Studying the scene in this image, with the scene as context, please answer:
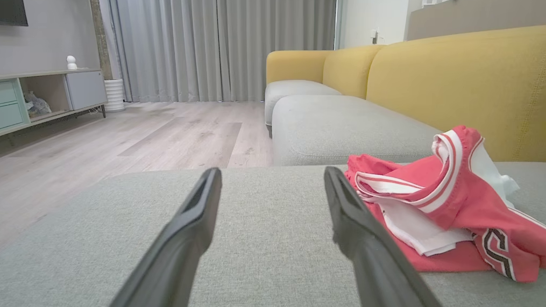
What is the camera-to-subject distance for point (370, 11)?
7.788 ft

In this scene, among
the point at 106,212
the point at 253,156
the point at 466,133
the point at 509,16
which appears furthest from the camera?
the point at 253,156

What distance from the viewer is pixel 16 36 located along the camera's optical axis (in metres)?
2.050

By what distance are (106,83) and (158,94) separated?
0.877 metres

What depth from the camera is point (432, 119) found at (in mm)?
1027

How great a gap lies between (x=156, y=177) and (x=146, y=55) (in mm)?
3687

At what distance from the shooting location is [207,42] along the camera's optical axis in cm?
354.0

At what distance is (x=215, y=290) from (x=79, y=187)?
1.357 meters

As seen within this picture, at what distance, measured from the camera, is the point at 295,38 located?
3.584 meters

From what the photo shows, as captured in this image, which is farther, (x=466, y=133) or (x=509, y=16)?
(x=509, y=16)

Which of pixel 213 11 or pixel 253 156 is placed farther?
pixel 213 11

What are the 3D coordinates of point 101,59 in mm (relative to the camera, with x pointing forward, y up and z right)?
(2885, 1055, -1912)

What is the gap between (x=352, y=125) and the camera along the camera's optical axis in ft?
2.864

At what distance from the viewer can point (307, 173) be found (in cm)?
47.3

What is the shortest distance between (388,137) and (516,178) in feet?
1.156

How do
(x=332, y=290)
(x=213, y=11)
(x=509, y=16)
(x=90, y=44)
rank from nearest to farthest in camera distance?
(x=332, y=290), (x=509, y=16), (x=90, y=44), (x=213, y=11)

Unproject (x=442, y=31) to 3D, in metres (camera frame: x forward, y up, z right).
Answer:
(1.430, 0.673, 0.940)

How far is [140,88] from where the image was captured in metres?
3.668

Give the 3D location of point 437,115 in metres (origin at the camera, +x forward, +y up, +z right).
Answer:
(0.996, 0.144, 0.626)

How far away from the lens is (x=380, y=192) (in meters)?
0.310

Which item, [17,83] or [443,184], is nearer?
[443,184]

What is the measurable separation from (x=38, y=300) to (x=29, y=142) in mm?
2368

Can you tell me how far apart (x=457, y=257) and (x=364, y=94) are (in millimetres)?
1646
